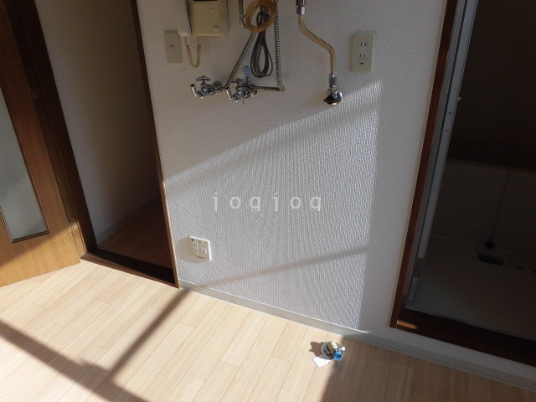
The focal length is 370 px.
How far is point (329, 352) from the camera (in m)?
1.597
